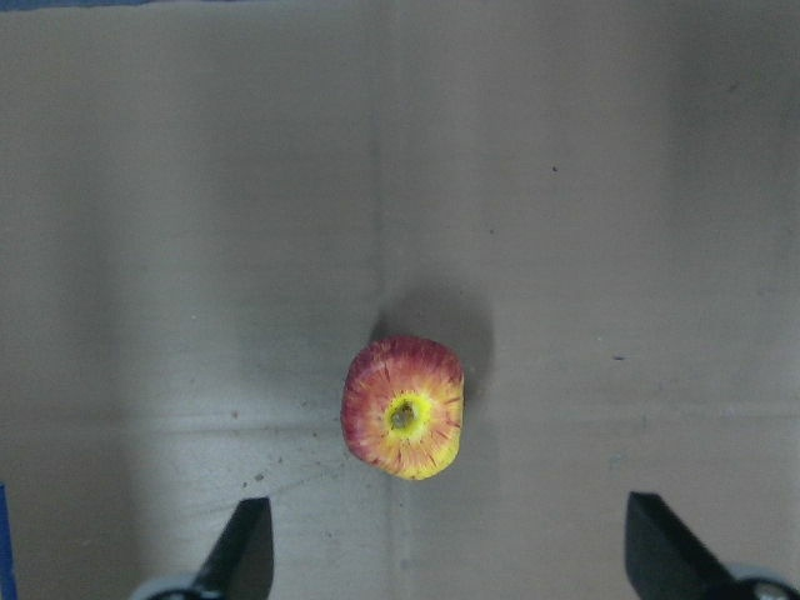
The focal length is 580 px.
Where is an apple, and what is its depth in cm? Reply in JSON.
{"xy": [404, 384], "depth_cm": 27.0}
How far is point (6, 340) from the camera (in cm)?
32.6
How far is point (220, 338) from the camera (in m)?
0.326
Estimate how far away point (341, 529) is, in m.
0.341
